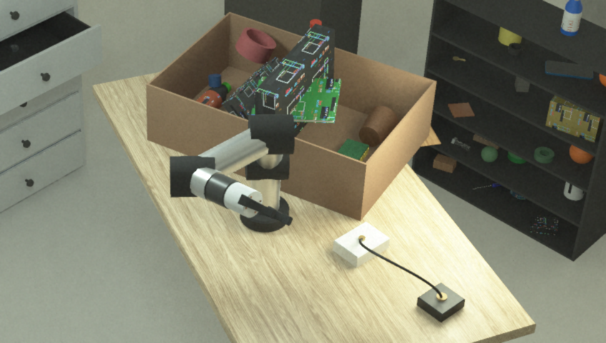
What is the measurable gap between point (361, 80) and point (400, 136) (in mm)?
285

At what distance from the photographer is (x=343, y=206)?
126.89 inches

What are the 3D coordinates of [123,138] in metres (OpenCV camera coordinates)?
(-0.452, -0.082, 3.425)

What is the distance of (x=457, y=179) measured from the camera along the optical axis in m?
4.86

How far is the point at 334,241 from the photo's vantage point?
311.3cm

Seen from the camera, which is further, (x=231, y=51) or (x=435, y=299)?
(x=231, y=51)

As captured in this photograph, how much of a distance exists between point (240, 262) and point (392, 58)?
2.53 m

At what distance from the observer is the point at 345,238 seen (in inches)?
122.89

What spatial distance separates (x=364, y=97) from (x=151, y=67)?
196.1 cm

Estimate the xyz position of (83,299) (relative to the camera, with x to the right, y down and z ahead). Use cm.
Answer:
(-69.3, 40.2, 429.1)

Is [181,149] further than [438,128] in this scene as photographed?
No

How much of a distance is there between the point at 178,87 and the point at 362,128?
484 mm

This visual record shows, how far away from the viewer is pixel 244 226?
3184 millimetres

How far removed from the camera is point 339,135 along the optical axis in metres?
3.48

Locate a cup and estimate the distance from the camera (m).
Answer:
[378,126], 3.402 m

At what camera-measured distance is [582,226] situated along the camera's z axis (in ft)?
14.65

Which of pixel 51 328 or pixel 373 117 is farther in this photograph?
pixel 51 328

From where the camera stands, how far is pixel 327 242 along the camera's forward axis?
3156mm
